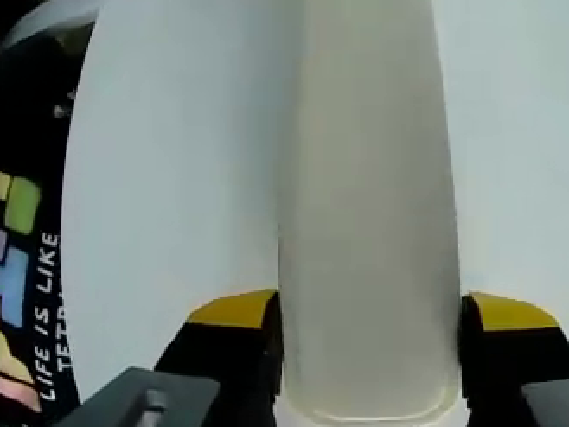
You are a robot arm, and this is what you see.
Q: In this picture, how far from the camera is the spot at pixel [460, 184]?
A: 0.132 m.
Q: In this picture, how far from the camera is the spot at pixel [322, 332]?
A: 0.105 m.
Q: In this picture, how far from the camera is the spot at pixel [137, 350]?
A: 0.162 m.
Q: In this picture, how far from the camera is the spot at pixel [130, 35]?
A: 0.183 m.
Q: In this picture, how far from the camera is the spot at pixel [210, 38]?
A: 0.168 m.
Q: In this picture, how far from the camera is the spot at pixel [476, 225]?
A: 0.130 m.
